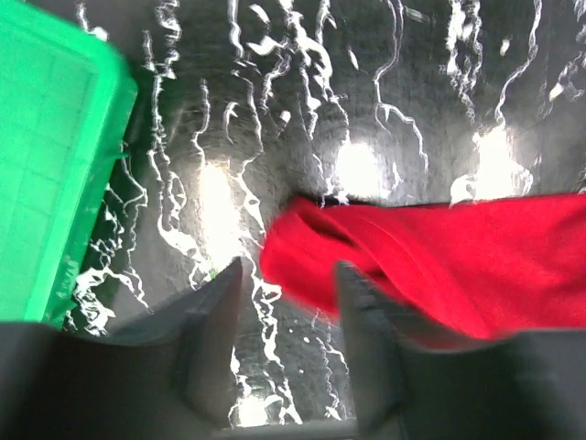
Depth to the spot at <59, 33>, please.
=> 18.1 cm.
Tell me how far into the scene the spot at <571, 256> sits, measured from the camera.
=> 27.4 cm.
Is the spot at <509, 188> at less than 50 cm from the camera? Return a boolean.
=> True
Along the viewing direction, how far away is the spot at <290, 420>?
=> 31.0 cm.
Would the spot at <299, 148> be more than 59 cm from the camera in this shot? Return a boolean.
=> False
